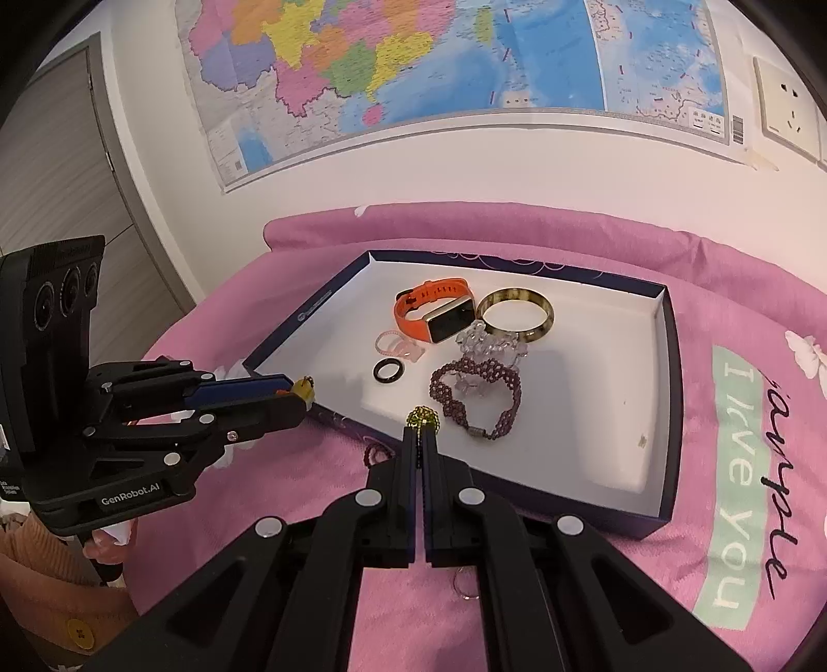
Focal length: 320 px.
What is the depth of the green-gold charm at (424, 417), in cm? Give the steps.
True size ≈ 1.3 cm
Edge pixels: (408, 415), (439, 419)
Apparent size = √((439 − 408)² + (419 − 415)²) = 31 px
Distance = focal length × true size ÷ apparent size = 320 × 1.3 ÷ 31 = 13.4 cm
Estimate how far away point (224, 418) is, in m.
0.12
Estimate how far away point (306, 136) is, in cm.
38.2
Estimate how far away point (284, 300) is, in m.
0.35
